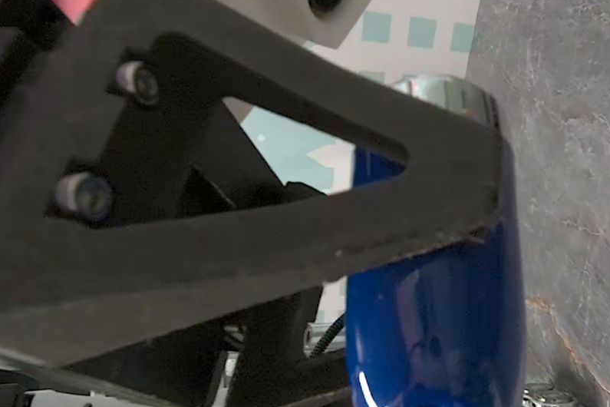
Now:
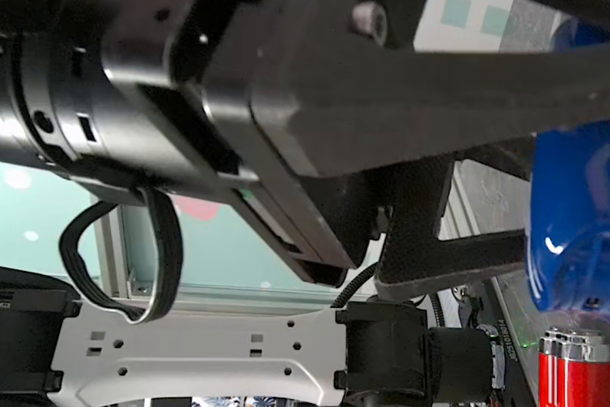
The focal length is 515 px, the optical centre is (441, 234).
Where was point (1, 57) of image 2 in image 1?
moved
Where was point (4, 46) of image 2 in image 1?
moved
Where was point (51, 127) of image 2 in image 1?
moved
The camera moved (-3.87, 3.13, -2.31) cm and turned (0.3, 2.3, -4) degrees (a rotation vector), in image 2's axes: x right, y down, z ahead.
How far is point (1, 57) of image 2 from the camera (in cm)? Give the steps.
In image 1: it moved, so can't triangulate
Depth by eye ~ 10.7 cm
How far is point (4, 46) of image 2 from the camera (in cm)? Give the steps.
In image 1: it moved, so can't triangulate
Depth by eye ~ 10.2 cm
